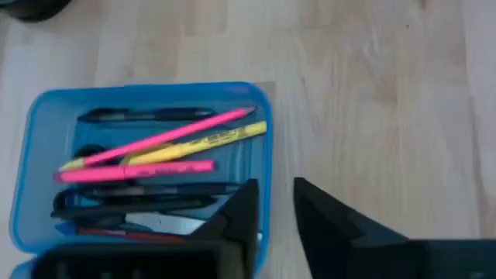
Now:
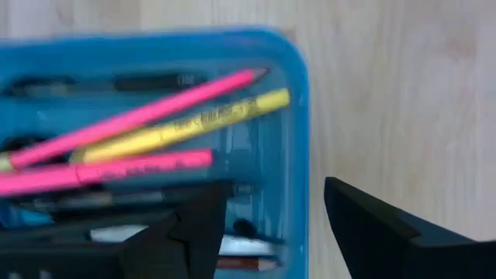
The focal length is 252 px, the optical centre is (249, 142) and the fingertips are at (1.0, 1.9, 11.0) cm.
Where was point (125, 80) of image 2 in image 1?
[161, 112]
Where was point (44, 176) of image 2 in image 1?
[102, 173]
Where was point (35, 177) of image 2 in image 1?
[96, 173]
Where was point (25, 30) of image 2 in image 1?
[104, 81]
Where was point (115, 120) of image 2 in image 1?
[152, 138]
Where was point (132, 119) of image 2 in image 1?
[163, 138]
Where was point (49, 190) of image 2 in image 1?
[104, 182]
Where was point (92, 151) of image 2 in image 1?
[134, 158]
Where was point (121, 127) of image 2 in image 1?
[155, 143]
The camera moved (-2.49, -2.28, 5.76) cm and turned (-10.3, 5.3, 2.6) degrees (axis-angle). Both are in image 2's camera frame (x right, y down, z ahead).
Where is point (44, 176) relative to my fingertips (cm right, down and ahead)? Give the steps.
Same point in image 1: (102, 173)
Lens distortion: small
With the camera's turn undone = (102, 173) rotated by (10.3, -5.3, -2.6) degrees = (71, 136)
Parallax in y = 136 - 176 = -40 px
Pixels from centre = 136 - 142 = -6 px
Depth = (focal length * move down - pixels from centre * move ahead) / parallax = (252 * (-2.28) - (-6) * 5.76) / (-40) = (-574.56 - (-34.56)) / (-40) = -540 / (-40) = 13.5 cm
Right of the camera ~ -11.2 cm
Down from the camera ~ 1.9 cm
From the fingertips = (right, down, depth) - fingertips = (-11.2, 1.9, 13.5) - (1.0, 1.9, 11.0) = (-12.2, 0.0, 2.5) cm
Is that point where the fingertips would close? no
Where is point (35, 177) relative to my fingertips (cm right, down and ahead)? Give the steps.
Same point in image 1: (96, 173)
Lens distortion: small
With the camera's turn undone = (96, 173) rotated by (10.3, -5.3, -2.6) degrees = (64, 136)
Parallax in y = 136 - 177 = -41 px
Pixels from centre = 136 - 142 = -6 px
Depth = (focal length * move down - pixels from centre * move ahead) / parallax = (252 * (-2.28) - (-6) * 5.76) / (-41) = (-574.56 - (-34.56)) / (-41) = -540 / (-41) = 13.2 cm
Right of the camera ~ -11.4 cm
Down from the camera ~ 1.9 cm
From the fingertips = (right, down, depth) - fingertips = (-11.4, 1.9, 13.2) - (1.0, 1.9, 11.0) = (-12.4, 0.0, 2.2) cm
Is that point where the fingertips would close? no
